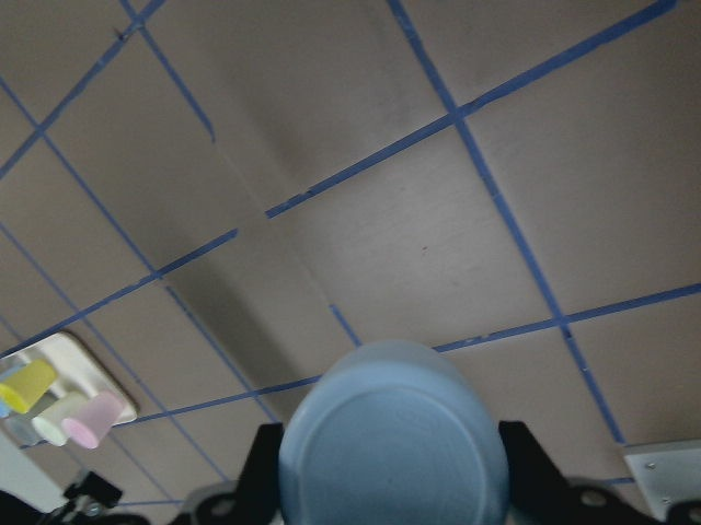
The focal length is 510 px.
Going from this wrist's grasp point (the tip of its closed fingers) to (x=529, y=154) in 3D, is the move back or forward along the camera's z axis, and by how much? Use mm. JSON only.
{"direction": "forward", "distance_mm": 289}

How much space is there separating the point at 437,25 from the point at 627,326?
13.33 inches

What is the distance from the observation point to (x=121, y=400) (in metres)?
0.97

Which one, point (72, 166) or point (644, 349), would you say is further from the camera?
point (72, 166)

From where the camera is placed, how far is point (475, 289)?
54.6cm

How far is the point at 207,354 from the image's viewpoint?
79.4 cm

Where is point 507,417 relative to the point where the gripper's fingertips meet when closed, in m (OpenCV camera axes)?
(0.179, 0.133, 0.468)

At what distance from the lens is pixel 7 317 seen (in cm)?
97.3

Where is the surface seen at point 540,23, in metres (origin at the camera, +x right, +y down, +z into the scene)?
(0.145, -0.185, 0.392)

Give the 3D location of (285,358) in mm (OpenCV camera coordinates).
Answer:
(-96, 137, 728)

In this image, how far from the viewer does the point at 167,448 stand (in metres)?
1.02

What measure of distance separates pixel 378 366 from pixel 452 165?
1.247ft

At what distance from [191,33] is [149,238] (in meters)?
0.30

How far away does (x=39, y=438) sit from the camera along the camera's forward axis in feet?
3.81

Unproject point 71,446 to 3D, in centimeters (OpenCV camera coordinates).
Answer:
(-66.6, 43.7, 120.2)

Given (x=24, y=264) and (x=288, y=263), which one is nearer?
(x=288, y=263)

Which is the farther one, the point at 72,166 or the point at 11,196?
the point at 11,196

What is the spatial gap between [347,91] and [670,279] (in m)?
0.34

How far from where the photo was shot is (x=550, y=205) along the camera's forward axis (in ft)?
1.53

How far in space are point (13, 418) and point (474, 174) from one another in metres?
1.18

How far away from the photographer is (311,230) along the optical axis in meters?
0.58

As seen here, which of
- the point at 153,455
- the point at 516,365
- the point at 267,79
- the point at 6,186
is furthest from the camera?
the point at 153,455

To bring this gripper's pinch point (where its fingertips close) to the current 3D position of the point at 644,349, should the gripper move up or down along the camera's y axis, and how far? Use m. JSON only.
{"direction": "down", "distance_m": 0.030}

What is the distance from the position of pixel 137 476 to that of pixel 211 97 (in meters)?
0.96

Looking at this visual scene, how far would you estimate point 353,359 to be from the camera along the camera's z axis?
0.14 meters

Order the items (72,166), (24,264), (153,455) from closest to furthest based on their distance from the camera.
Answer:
1. (72,166)
2. (24,264)
3. (153,455)

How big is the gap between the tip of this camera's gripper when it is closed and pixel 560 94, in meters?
0.36
